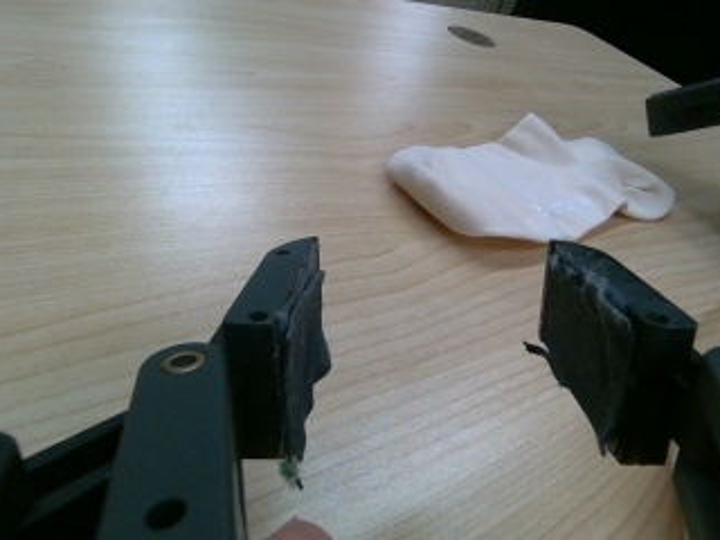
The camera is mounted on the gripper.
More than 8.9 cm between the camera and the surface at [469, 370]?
yes

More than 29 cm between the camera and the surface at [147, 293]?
no

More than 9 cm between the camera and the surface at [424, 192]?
yes

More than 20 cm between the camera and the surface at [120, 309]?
no

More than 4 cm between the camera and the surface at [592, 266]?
yes

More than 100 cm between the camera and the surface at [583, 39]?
no

